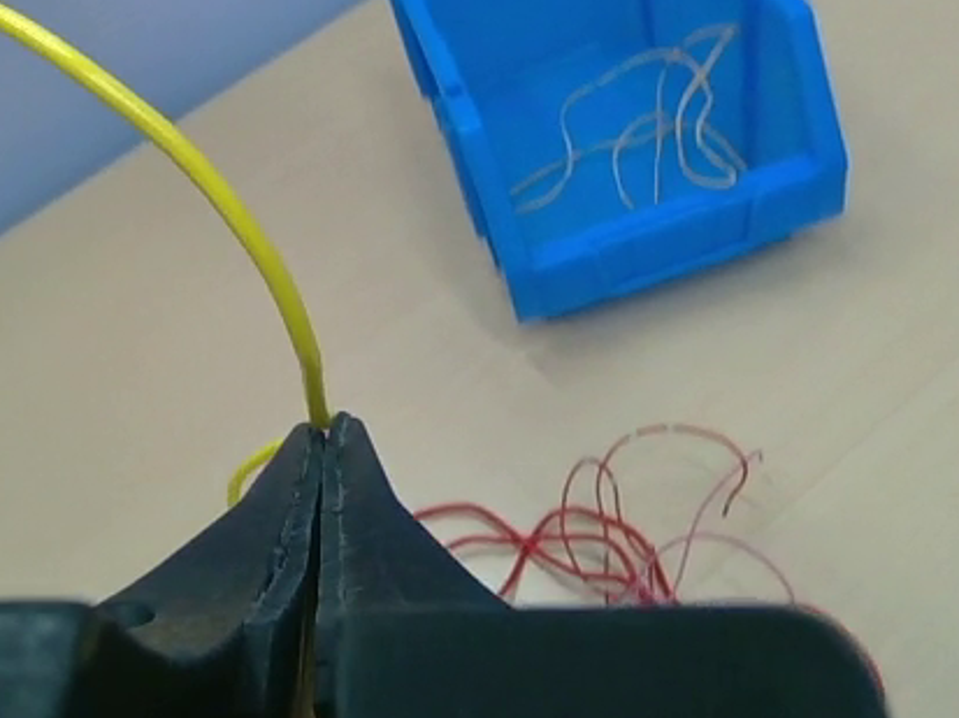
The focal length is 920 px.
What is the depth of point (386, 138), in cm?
58.9
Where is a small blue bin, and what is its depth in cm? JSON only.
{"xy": [623, 73], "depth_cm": 54.4}
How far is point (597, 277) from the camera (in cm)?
40.6
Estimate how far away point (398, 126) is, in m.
0.59
